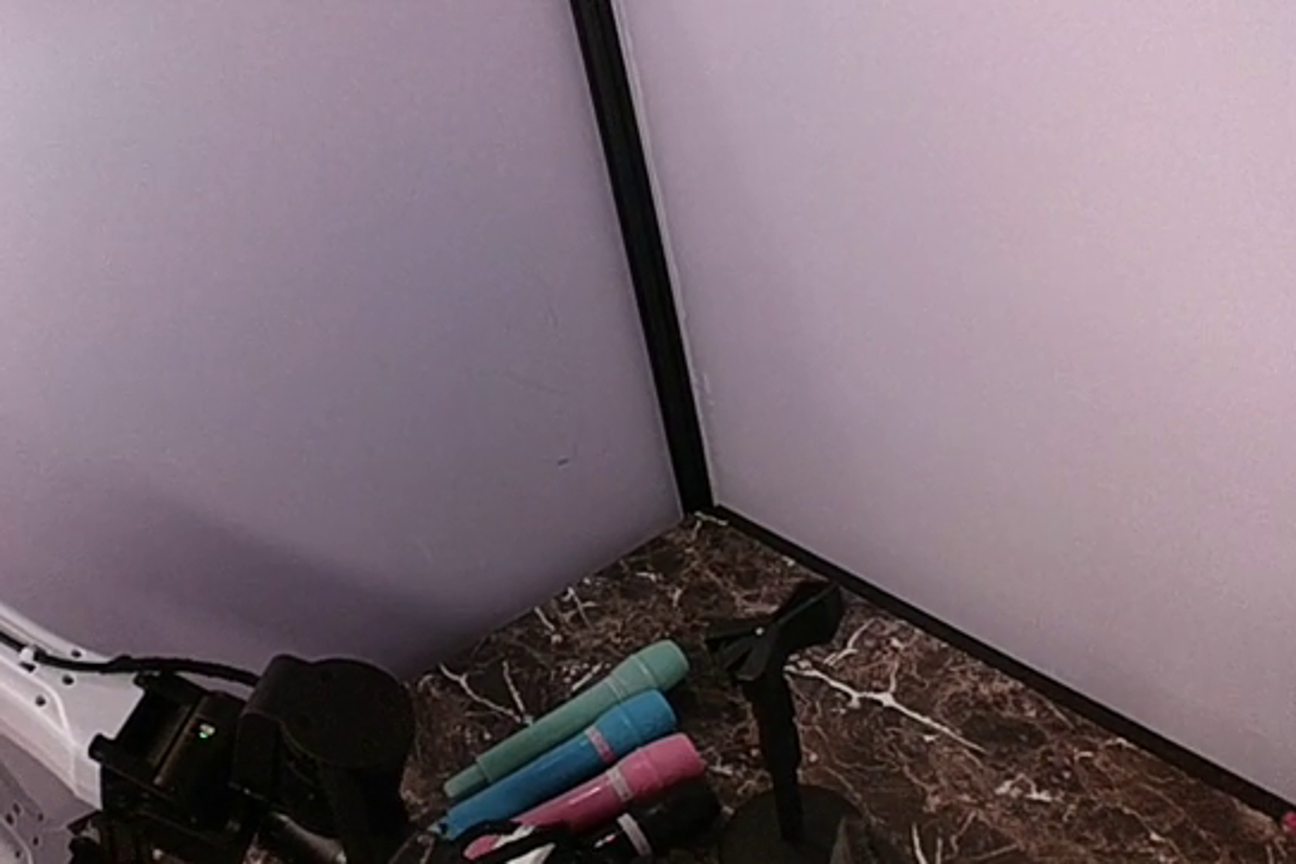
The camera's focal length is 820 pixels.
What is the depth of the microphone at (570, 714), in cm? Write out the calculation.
Real size ≈ 22.9 cm
Opposite edges: (447, 780), (683, 654)
Size in the image = sqrt((683 - 447)^2 + (780 - 654)^2) = 268 px
Distance = focal length * real size / size in the image = 820 * 22.9 / 268 = 70.1 cm
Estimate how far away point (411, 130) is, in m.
0.69
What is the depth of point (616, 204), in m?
0.83
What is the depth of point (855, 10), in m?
0.52
